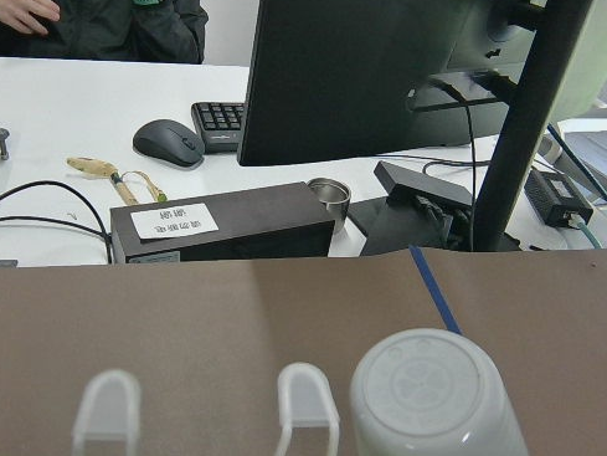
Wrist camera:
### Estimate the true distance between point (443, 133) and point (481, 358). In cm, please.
46.3 cm

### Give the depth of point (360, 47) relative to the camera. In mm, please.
519 mm

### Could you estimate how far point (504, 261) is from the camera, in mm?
548 mm

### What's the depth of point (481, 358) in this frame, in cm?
22.6 cm

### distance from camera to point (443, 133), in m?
0.653 m

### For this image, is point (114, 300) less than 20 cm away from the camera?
no

